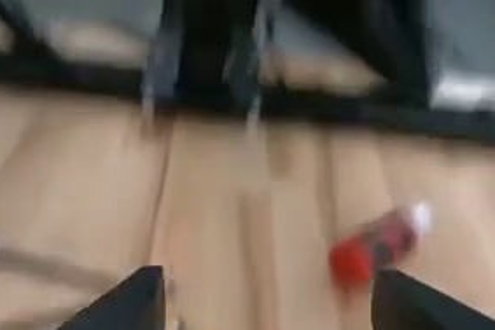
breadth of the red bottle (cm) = 3.5
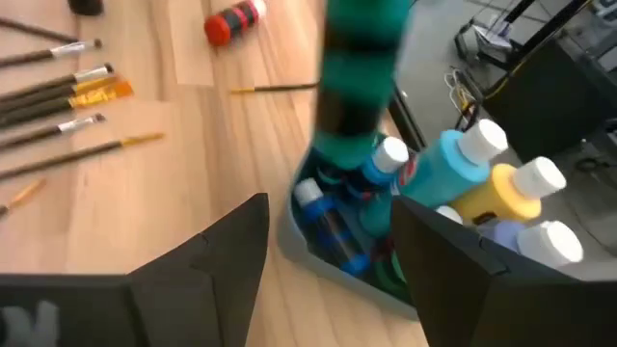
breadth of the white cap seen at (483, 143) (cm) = 3.4
